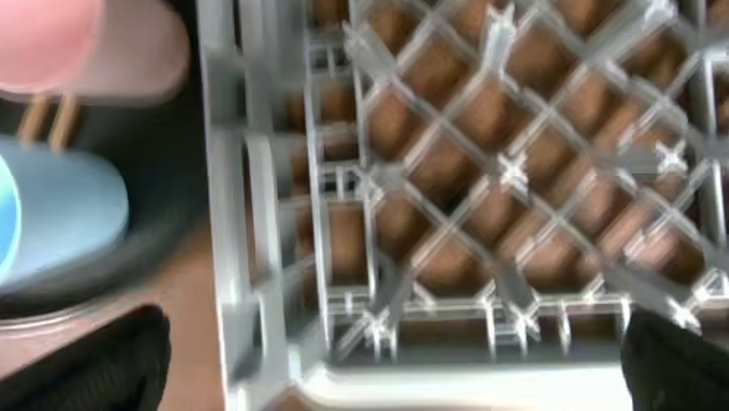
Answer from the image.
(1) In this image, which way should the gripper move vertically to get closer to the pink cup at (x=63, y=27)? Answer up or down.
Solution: up
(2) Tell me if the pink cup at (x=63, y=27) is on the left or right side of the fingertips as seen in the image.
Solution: left
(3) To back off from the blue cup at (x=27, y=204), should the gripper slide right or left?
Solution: right
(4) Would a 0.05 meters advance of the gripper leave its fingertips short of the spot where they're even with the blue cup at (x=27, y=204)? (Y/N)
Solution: Y
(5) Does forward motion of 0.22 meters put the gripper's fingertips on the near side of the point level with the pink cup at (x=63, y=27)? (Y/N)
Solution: N
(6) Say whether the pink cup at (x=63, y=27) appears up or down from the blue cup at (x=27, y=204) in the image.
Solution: up
